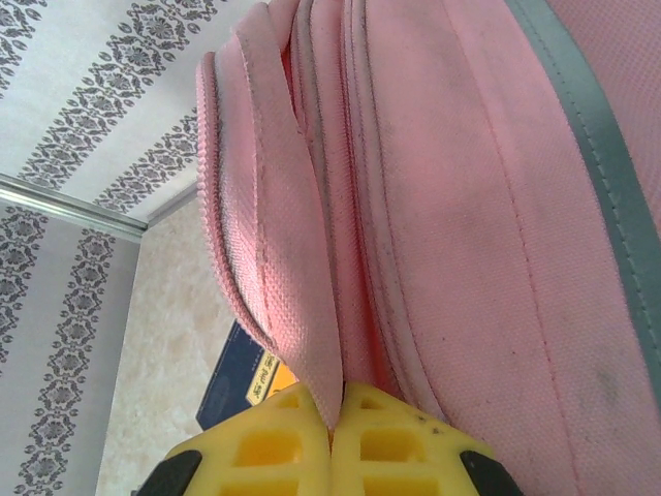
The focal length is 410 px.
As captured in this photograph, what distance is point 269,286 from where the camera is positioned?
7.5 cm

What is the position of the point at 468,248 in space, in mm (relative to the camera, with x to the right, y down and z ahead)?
(34, -1, 101)

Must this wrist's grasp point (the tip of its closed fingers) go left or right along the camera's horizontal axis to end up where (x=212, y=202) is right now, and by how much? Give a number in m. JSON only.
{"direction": "left", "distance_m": 0.024}

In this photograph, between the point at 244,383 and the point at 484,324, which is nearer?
the point at 484,324

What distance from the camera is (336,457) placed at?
0.204 feet

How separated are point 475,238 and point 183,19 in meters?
0.50

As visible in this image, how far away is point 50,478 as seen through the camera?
0.70 metres

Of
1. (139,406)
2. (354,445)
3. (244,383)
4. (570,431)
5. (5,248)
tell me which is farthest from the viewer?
(5,248)

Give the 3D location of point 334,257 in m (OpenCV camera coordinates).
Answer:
(0.001, 0.001, 0.092)

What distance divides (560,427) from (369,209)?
0.07m

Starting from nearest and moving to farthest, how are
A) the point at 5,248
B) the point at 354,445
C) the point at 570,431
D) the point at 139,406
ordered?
the point at 354,445 < the point at 570,431 < the point at 139,406 < the point at 5,248

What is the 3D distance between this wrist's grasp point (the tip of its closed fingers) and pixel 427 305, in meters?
0.03

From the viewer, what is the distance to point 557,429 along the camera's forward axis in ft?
0.29

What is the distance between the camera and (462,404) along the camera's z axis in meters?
0.09

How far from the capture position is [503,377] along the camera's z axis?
0.09 m

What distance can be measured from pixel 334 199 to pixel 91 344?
886 millimetres

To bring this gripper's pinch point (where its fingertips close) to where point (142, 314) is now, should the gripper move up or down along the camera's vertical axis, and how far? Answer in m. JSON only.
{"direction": "down", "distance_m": 0.084}

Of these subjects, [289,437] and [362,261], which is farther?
[362,261]

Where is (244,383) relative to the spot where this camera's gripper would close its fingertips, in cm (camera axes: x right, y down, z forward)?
(-10.5, 12.3, 39.5)

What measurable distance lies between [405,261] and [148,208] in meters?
0.88

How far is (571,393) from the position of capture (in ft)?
0.30

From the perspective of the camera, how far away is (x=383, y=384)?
0.311 ft

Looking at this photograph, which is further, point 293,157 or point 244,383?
point 244,383

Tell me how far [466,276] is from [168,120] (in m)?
0.63

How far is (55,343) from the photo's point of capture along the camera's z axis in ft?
2.51

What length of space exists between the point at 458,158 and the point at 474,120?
15 mm

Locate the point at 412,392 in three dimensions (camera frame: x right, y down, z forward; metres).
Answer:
(0.018, 0.031, 0.091)
